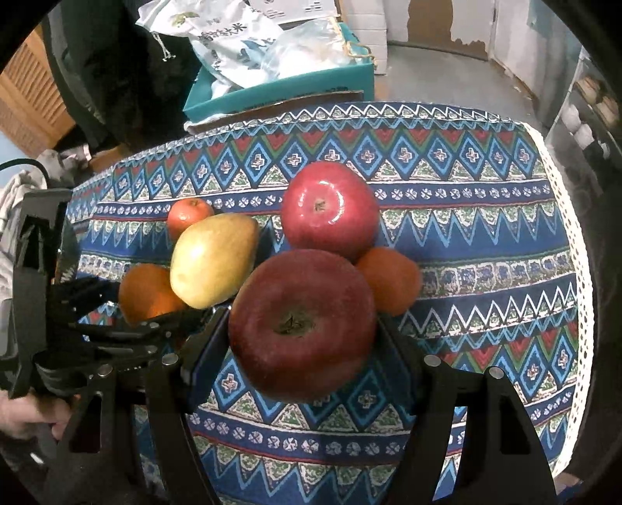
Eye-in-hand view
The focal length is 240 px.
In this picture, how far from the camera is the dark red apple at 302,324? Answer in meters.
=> It's about 0.082 m away.
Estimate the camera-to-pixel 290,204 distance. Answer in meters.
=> About 0.155 m.
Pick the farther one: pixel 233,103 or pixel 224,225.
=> Pixel 233,103 is further away.
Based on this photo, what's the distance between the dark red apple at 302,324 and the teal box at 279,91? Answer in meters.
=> About 0.391 m.
